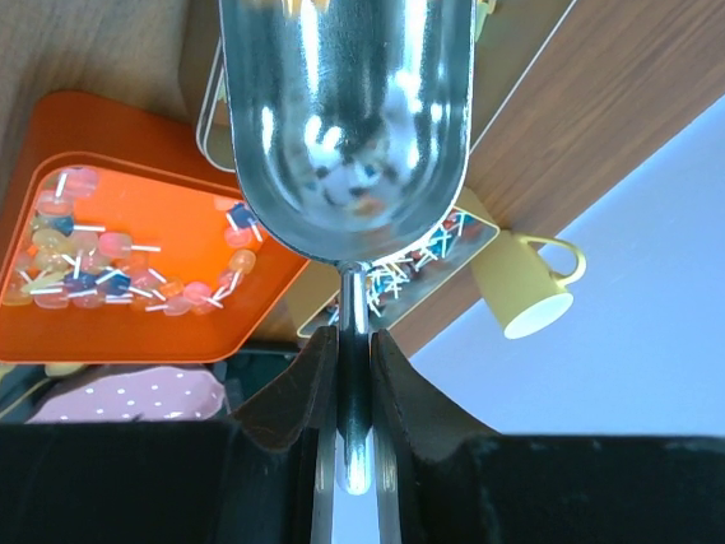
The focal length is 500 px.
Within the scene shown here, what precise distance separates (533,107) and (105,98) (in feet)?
1.077

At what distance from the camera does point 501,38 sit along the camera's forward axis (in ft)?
1.074

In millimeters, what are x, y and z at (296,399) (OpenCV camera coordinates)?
(-11, 22, 87)

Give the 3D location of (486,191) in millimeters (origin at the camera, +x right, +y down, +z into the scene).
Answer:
(123, -80, 498)

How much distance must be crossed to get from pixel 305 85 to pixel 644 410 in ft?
1.901

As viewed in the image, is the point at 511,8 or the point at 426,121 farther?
the point at 511,8

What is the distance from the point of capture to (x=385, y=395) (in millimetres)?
91

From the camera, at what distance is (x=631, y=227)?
23.11 inches

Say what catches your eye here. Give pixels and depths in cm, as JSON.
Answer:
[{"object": "metal scoop", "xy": [349, 96], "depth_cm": 11.9}]

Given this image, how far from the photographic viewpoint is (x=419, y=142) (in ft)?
0.410

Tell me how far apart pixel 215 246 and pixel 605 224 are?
1.518 feet

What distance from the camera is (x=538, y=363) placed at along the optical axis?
2.113 ft

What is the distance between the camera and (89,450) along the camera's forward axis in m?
0.033

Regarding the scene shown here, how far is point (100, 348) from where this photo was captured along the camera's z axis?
1.235 feet

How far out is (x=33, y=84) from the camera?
0.257 metres

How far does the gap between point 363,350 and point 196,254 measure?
31.0 cm

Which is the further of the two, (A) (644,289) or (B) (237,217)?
(A) (644,289)

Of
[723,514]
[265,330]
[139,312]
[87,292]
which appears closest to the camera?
[723,514]
